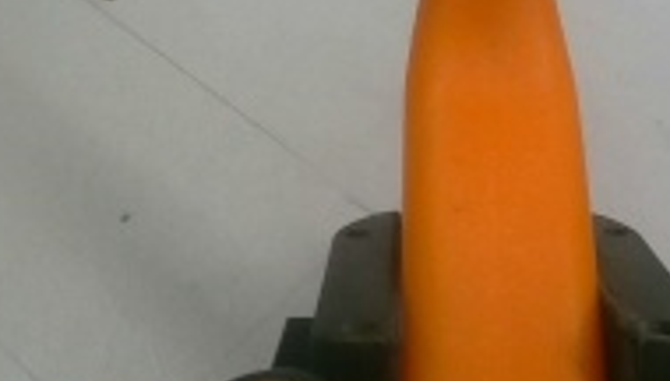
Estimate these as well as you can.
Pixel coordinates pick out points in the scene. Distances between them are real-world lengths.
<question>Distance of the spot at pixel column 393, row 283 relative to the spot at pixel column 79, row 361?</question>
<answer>5.1 in</answer>
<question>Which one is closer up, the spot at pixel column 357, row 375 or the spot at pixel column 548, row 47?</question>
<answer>the spot at pixel column 357, row 375</answer>
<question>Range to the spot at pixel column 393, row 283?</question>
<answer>3.5 in</answer>
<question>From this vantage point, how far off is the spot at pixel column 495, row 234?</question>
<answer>3.5 in</answer>
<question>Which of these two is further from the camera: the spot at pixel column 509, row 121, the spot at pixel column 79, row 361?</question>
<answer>the spot at pixel column 79, row 361</answer>
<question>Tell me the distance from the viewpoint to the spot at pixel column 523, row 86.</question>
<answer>3.9 in</answer>
